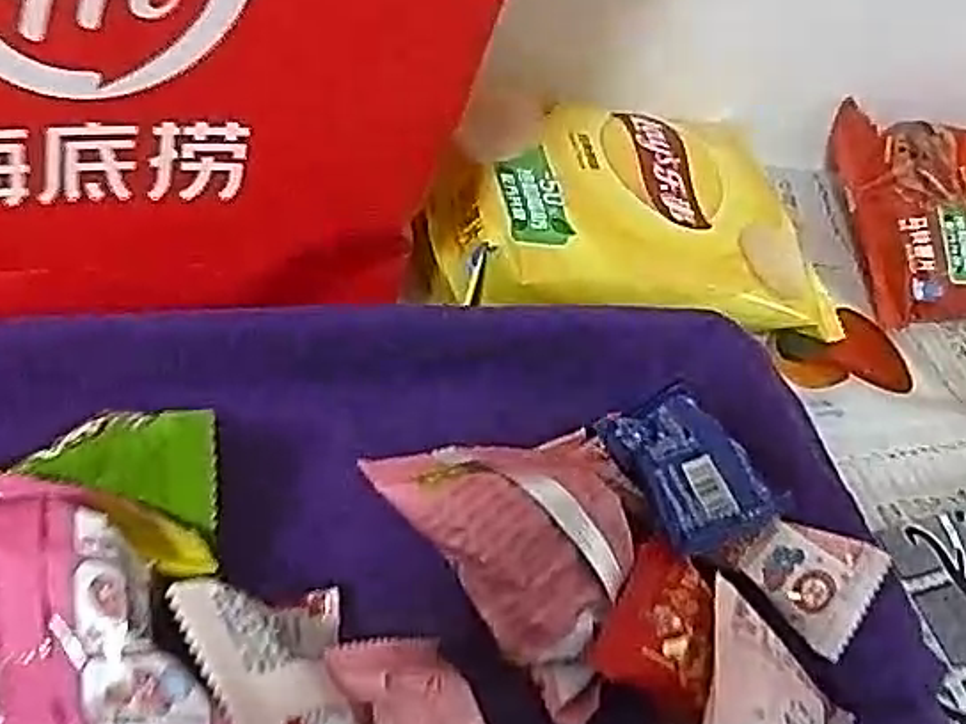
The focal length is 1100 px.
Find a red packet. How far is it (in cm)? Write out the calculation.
Position in the image: (652, 639)
Edges: (611, 609), (712, 655)
Apparent size = √((712 - 611)² + (655 - 609)²) = 111 px
True size ≈ 3.3 cm
Distance from the camera = focal length · true size / apparent size = 1100 · 3.3 / 111 = 32.7 cm
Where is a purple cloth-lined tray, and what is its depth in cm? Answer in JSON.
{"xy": [347, 364], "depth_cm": 36.2}
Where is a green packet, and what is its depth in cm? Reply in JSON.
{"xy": [151, 471], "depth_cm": 27.1}
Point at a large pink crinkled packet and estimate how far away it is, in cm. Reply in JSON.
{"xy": [27, 630], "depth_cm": 22.5}
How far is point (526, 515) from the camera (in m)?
0.306
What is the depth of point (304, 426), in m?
0.358
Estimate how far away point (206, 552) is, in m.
0.269
